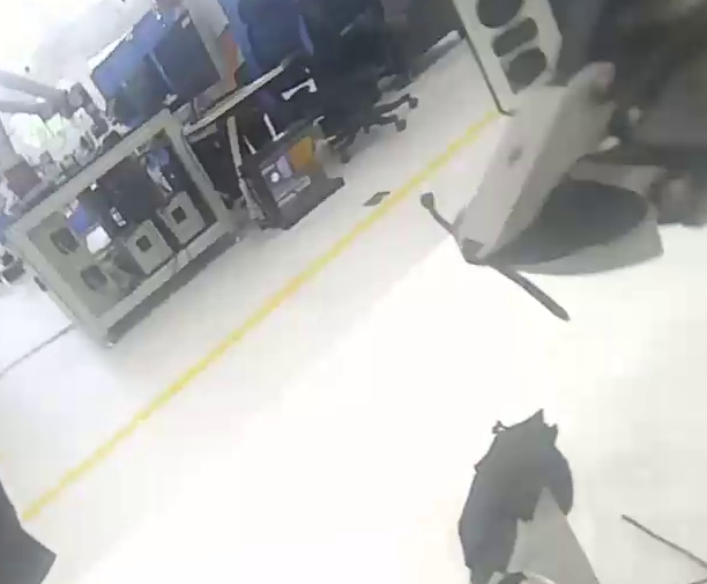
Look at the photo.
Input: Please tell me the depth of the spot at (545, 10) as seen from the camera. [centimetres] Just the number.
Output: 25.9
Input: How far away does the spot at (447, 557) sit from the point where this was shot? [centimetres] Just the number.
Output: 36.4
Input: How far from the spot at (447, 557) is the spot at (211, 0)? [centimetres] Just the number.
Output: 345.7
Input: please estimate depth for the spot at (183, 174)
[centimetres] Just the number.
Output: 332.4
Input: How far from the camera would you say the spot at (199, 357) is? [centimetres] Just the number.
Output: 236.3
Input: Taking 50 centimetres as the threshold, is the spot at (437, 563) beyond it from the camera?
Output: No.
